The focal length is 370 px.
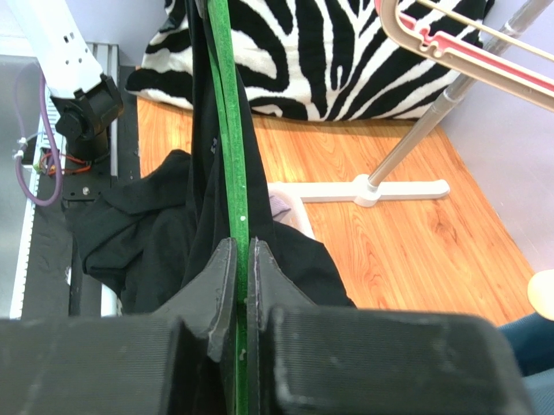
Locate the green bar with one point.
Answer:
[231,165]

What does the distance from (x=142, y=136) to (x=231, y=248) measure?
595mm

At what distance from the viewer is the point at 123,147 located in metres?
0.633

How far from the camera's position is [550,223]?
0.716 meters

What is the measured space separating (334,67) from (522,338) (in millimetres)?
549

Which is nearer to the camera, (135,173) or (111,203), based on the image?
(111,203)

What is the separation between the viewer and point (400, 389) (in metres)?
0.031

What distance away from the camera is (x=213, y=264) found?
0.112 m

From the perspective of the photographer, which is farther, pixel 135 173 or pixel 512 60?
pixel 512 60

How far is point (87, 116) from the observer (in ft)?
1.568

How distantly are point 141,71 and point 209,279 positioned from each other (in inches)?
28.10

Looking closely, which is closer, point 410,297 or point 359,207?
point 410,297

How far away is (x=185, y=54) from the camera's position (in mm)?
657

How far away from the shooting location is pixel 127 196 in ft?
1.290

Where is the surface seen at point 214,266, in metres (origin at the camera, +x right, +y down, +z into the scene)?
(-0.019, 0.018, 0.110)

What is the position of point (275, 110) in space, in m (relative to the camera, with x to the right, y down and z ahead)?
(-0.005, -0.192, 0.742)

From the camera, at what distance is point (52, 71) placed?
445mm

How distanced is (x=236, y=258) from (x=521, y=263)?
0.791 m
